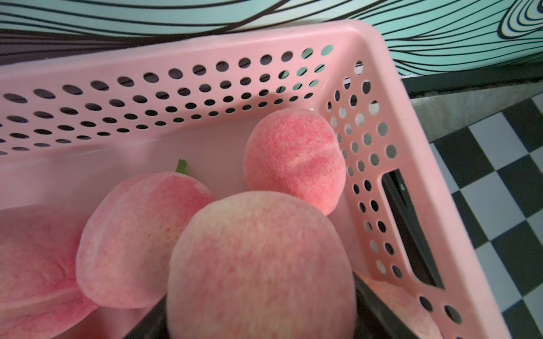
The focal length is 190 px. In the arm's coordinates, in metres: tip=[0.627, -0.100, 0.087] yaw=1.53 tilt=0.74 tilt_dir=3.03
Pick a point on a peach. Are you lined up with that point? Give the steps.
Peach: pixel (261, 279)
Where the gripper would land, going straight down: (267, 280)
Error right in the image ≈ -0.004 m
Error up in the image ≈ 0.009 m
Image right, in the arm's axes = (cos(yaw), sin(yaw)) = (cos(1.53), sin(1.53)) = (0.041, 0.999)
Image up, in the arm's axes = (-sin(yaw), cos(yaw)) = (-0.999, 0.041)
Move = error right × image right + error up × image up = -0.004 × (0.041, 0.999) + 0.009 × (-0.999, 0.041) = (-0.009, -0.004) m
New position = tip + move = (0.627, -0.100) + (-0.009, -0.004) = (0.618, -0.104) m
Distance to move = √((-0.009)² + (-0.004)²) = 0.010 m
Lined up (within 0.02 m)? 0.010 < 0.02, so yes
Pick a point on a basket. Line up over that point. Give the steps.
Basket: pixel (102, 118)
Where the gripper would land, going straight down: (267, 280)
Error right in the image ≈ -0.116 m
Error up in the image ≈ 0.095 m
Image right, in the arm's axes = (cos(yaw), sin(yaw)) = (cos(1.53), sin(1.53)) = (0.041, 0.999)
Image up, in the arm's axes = (-sin(yaw), cos(yaw)) = (-0.999, 0.041)
Move = error right × image right + error up × image up = -0.116 × (0.041, 0.999) + 0.095 × (-0.999, 0.041) = (-0.100, -0.112) m
New position = tip + move = (0.627, -0.100) + (-0.100, -0.112) = (0.527, -0.212) m
Distance to move = √((-0.100)² + (-0.112)²) = 0.150 m
Lined up already (within 0.02 m)? 0.150 ≥ 0.02, so no
